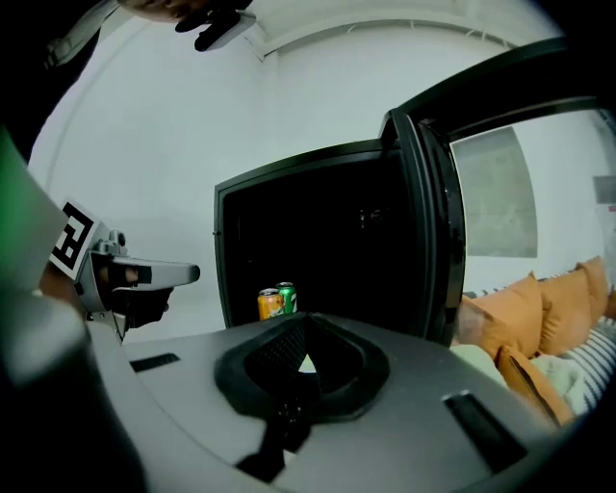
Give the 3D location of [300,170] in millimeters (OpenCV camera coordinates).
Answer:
(-13, -121, 225)

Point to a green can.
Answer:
(287, 296)

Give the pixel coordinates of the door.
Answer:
(433,212)

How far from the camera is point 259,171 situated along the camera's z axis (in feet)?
0.835

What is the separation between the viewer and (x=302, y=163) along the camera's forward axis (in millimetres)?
225

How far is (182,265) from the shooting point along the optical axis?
0.135 m

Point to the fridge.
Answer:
[328, 242]

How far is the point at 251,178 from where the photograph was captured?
26.1 centimetres

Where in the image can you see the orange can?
(269, 304)

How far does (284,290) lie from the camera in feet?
1.313

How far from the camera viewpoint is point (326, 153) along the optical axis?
21.0cm

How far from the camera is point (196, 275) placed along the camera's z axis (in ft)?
0.504

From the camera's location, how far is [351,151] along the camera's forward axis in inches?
7.73
